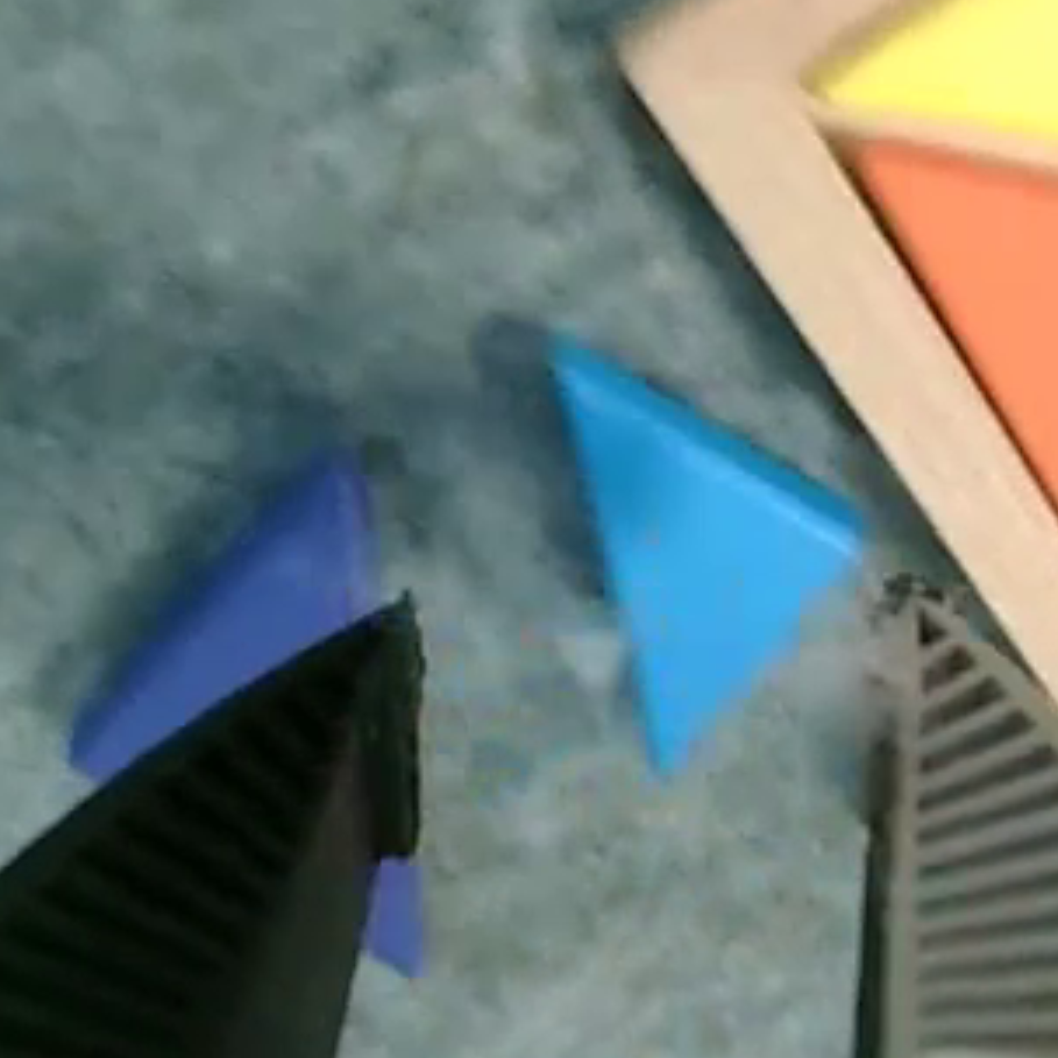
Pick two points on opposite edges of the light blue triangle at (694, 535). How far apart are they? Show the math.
True size ≈ 2.3 cm
Edges: (604, 558), (838, 500)
Size in the image = √((838 - 604)² + (558 - 500)²) = 241 px
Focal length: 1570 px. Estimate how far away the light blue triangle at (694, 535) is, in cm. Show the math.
Distance = focal length · true size / size in the image = 1570 · 2.3 / 241 = 15.0 cm
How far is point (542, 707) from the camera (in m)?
0.167
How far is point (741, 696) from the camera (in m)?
0.165
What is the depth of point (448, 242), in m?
0.144
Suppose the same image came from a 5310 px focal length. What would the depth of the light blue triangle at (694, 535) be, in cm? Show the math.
Distance = focal length · true size / size in the image = 5310 · 2.3 / 241 = 50.7 cm
